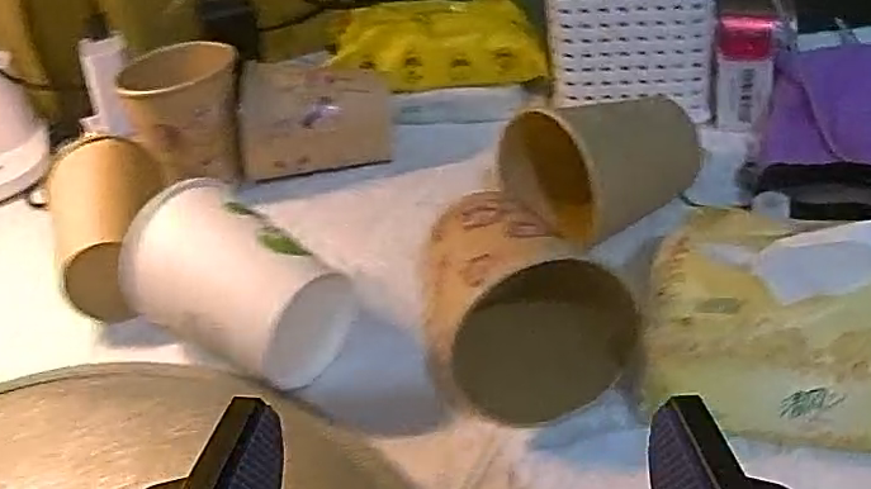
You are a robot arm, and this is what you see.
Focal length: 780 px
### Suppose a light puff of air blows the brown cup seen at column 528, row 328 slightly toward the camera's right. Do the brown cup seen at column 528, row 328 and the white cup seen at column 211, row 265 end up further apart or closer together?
further apart

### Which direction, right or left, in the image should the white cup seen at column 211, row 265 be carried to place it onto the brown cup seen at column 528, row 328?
right

